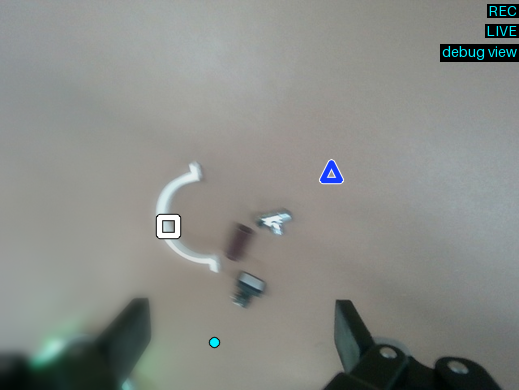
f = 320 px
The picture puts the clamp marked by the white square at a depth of 58.2 cm.
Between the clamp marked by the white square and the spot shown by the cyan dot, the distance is 25.5 cm.
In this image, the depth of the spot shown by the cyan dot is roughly 62.9 cm.
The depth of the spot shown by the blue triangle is 52.9 cm.
